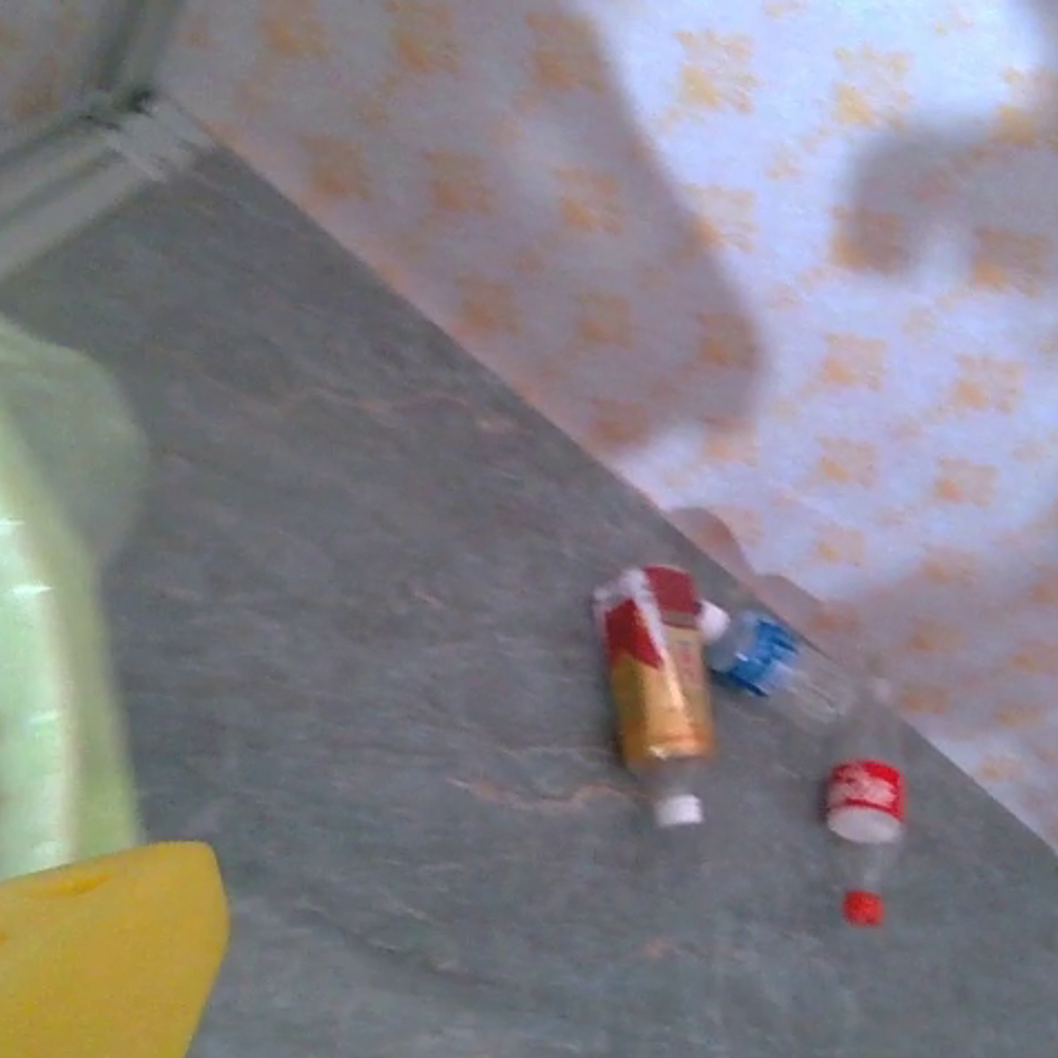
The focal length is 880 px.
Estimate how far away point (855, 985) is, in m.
0.70
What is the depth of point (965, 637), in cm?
81.8
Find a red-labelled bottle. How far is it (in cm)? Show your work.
Pixel: (864, 797)
Endpoints: (826, 803), (905, 803)
Size in pixels = 905 - 826 = 79 px
Physical size ≈ 6.4 cm
Distance from the camera = focal length × physical size / size in pixels = 880 × 6.4 / 79 = 71.3 cm
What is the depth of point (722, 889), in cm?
65.1
